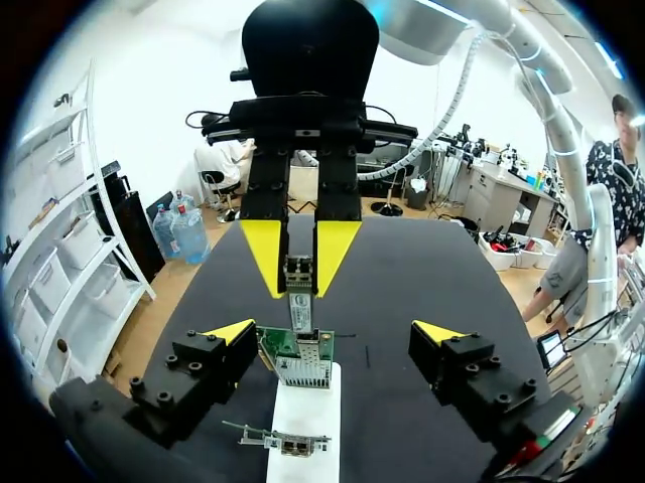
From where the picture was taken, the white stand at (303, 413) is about 8 in away.
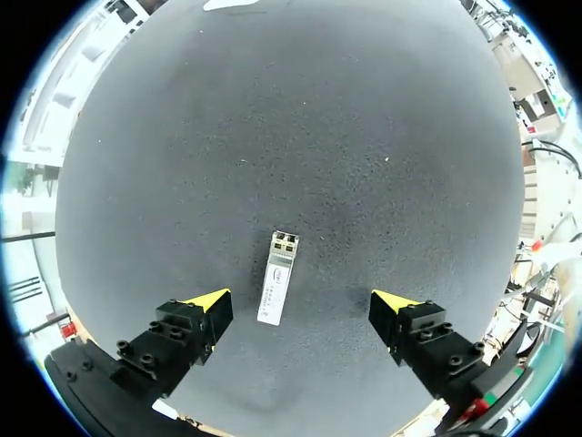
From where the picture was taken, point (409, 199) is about 4 in away.
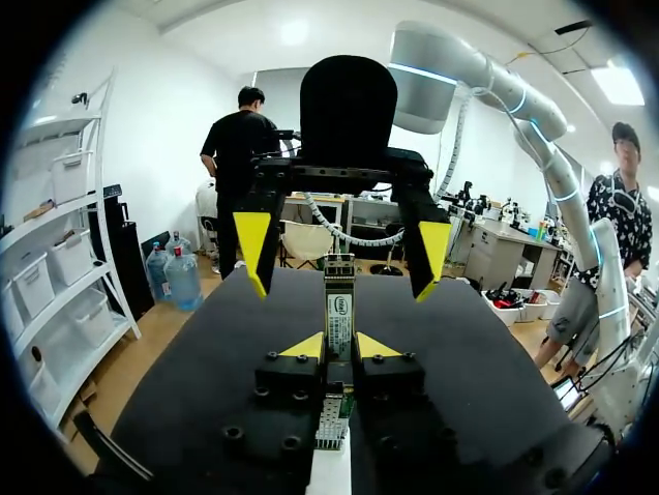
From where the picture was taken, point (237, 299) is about 17 in away.
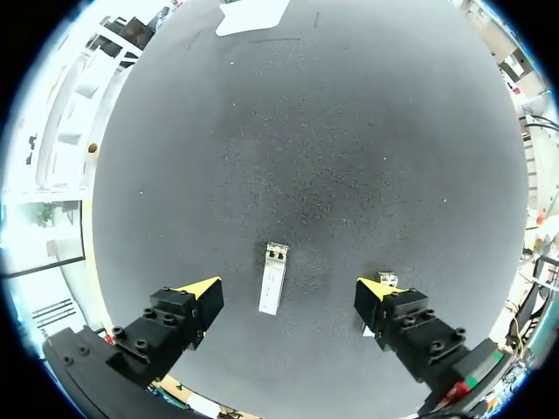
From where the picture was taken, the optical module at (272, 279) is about 5 in away.
